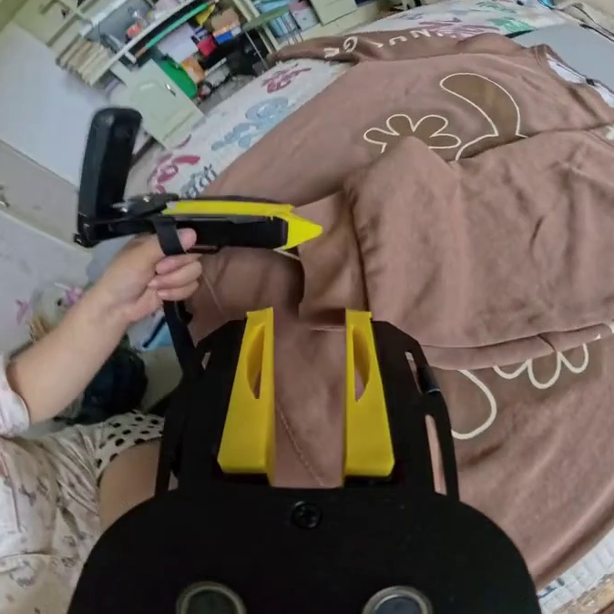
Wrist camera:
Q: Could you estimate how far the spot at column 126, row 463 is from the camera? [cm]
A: ~31.7 cm
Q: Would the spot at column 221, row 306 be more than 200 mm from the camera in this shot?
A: yep
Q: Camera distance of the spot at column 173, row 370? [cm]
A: ~123.6 cm
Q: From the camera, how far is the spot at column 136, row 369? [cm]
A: ~121.2 cm
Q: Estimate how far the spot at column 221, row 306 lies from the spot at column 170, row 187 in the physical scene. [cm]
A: ~42.2 cm
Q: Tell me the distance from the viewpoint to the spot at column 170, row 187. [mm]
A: ~543 mm
